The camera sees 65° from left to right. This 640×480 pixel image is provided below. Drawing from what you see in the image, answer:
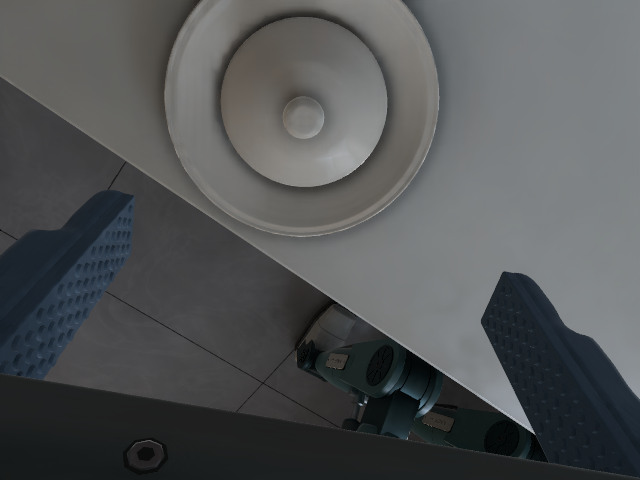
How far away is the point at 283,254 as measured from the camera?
1.024 ft

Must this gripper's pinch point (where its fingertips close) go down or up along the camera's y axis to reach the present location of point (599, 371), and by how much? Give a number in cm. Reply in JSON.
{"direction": "down", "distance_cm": 2.3}

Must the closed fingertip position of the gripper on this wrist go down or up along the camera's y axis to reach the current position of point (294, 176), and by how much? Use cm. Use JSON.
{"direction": "up", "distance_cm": 4.1}

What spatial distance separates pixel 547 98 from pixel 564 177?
4.9 centimetres

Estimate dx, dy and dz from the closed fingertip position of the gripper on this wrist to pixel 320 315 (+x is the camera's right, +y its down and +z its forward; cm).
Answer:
(0.2, 18.3, 110.3)

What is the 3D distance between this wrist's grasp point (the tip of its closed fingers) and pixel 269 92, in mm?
124

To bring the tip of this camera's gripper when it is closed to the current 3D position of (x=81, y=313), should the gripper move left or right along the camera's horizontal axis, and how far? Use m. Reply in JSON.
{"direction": "left", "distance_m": 0.054}

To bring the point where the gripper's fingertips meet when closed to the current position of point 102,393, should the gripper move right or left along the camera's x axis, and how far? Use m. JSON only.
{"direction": "left", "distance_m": 0.026}

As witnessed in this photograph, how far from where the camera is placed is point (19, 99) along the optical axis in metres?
1.045

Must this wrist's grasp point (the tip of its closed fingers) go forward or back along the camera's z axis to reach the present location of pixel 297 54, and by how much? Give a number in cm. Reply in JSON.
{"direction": "forward", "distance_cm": 8.7}

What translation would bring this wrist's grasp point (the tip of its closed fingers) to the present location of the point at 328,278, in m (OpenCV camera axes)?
(0.006, 0.018, 0.167)

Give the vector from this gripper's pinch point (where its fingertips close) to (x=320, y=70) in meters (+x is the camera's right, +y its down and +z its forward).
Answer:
(0.001, -0.088, 0.089)

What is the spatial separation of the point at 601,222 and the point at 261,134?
21.2cm

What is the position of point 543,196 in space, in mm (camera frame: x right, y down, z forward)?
(133, -26, 298)

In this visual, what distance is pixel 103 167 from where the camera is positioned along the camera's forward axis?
3.640 ft

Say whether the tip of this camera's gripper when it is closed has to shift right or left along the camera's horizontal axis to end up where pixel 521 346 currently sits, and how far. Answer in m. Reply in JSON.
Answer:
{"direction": "right", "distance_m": 0.055}

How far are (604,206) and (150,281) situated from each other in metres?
1.109

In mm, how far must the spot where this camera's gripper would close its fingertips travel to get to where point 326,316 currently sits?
1092

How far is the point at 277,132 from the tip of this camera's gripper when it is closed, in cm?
11.9

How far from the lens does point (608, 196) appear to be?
29.9cm
